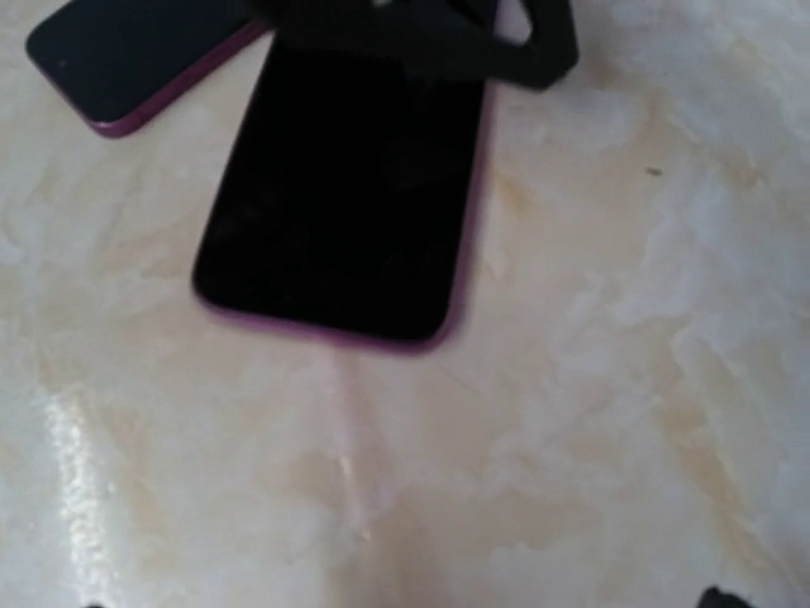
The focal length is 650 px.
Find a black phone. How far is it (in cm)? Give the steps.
Pixel: (336, 224)
Opposite edges: (227, 169), (464, 215)
Size in the image = √((464 − 227)² + (215 − 169)²) = 241 px
Physical size ≈ 7.4 cm
Depth = focal length × physical size / size in the image = 650 × 7.4 / 241 = 20.0 cm
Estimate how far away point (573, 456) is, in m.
0.156
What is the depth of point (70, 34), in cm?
21.6
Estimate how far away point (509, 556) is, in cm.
14.8
